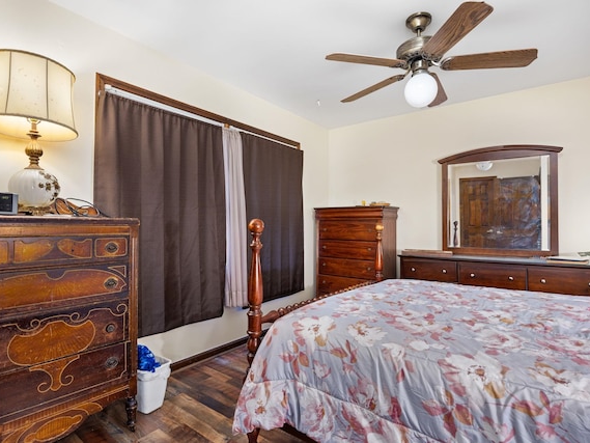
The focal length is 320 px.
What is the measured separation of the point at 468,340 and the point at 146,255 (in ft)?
7.00

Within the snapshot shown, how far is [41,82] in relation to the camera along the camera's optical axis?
1.65 metres

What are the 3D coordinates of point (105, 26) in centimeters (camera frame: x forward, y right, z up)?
(225, -132, 136)

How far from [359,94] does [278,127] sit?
1445 millimetres

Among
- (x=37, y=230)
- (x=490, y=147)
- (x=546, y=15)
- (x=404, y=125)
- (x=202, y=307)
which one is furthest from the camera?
(x=404, y=125)

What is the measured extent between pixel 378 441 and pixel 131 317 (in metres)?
1.44

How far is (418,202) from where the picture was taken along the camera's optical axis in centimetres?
381

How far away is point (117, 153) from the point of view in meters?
2.26

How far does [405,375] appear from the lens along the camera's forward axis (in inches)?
44.4

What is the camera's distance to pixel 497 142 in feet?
10.9

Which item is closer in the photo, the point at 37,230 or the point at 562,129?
the point at 37,230

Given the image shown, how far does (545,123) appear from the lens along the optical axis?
3079 millimetres

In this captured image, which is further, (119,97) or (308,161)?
(308,161)

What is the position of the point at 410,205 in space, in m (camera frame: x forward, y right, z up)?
(3.87, 1.44, 0.19)

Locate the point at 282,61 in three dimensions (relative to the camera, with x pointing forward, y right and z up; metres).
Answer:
(2.69, -0.10, 1.36)

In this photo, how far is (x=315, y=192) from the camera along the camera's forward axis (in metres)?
4.34

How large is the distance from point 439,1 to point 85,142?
95.8 inches

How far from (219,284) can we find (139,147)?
4.31 feet

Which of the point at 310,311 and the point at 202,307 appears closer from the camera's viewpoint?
the point at 310,311

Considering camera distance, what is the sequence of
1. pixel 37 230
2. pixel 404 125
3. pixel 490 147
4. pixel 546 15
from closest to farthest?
pixel 37 230 < pixel 546 15 < pixel 490 147 < pixel 404 125

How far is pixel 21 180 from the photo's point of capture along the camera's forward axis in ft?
5.54

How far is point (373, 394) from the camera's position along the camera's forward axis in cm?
119

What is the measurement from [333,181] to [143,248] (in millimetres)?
2885
